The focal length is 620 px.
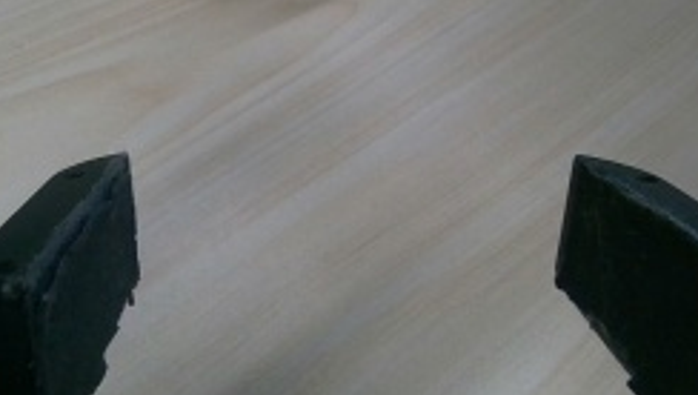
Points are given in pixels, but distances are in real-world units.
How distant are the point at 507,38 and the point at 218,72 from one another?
109 mm

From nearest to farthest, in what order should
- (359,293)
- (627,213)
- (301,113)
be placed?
(627,213) → (359,293) → (301,113)

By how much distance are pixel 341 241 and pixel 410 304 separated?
0.03 metres

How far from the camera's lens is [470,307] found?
0.18m

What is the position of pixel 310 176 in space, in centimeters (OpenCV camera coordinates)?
(-1.2, -0.7, 18.8)

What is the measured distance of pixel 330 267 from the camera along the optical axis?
0.577 feet

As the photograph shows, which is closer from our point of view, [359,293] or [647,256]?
[647,256]

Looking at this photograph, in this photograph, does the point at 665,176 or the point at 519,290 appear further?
the point at 665,176

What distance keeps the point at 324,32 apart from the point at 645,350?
6.27 inches

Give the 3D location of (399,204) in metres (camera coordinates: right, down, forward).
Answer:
(0.015, 0.002, 0.190)

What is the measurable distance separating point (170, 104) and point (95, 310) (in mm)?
120

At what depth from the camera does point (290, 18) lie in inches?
8.49

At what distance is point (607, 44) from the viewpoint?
24.4cm

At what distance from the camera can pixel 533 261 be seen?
0.627 feet

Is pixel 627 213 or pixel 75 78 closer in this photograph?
pixel 627 213

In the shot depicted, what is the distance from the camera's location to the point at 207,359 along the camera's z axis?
0.16 metres

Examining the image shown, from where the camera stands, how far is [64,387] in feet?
0.23

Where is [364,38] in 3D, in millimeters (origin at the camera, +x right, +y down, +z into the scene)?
(5, -57, 219)

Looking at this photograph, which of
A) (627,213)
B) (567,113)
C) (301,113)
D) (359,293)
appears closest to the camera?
(627,213)

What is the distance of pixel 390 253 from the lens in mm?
182

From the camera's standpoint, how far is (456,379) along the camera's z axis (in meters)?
0.17

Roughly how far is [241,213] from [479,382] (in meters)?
0.08

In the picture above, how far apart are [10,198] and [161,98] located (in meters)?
0.05
